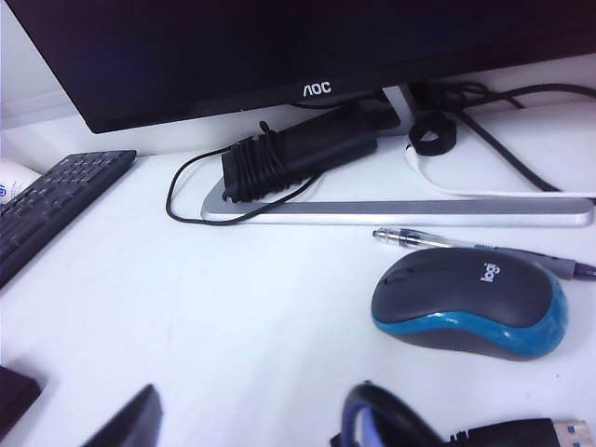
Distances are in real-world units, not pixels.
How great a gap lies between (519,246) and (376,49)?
0.527 feet

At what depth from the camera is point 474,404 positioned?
0.204 meters

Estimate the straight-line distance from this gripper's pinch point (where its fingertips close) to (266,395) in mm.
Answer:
161

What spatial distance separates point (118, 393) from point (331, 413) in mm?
246

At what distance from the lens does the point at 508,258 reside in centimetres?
22.5

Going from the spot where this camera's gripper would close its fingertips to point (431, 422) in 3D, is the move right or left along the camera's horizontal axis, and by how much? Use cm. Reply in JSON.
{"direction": "right", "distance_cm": 7.0}

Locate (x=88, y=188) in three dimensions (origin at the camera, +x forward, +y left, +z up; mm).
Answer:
(530, 267, 42)

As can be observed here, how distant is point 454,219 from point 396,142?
13.2cm

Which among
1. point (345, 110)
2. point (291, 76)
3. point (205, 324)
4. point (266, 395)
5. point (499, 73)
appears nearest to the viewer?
point (266, 395)

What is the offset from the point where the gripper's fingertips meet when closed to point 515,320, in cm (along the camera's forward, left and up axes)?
(10.4, -10.9, -0.9)

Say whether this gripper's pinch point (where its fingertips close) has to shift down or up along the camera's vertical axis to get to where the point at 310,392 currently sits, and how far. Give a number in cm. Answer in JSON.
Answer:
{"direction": "down", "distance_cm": 5.8}

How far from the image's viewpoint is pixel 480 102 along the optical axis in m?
0.383

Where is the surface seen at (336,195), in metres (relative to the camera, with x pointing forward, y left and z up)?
(0.374, -0.029, 0.024)

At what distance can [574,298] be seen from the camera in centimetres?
22.9

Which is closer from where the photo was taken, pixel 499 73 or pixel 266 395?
pixel 266 395

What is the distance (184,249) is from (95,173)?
24.4 cm

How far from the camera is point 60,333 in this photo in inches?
13.73

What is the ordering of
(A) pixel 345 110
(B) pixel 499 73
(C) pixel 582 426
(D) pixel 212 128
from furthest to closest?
(D) pixel 212 128 → (A) pixel 345 110 → (B) pixel 499 73 → (C) pixel 582 426

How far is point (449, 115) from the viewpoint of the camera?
400mm

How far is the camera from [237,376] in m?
0.261

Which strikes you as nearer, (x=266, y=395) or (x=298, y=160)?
(x=266, y=395)

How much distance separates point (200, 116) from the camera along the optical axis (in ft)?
1.320

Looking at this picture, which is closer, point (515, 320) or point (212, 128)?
point (515, 320)

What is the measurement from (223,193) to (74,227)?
194 mm

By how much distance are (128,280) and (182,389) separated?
146 millimetres

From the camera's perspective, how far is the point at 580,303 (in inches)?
8.88

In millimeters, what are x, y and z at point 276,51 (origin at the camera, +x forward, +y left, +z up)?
(323, 21, 130)
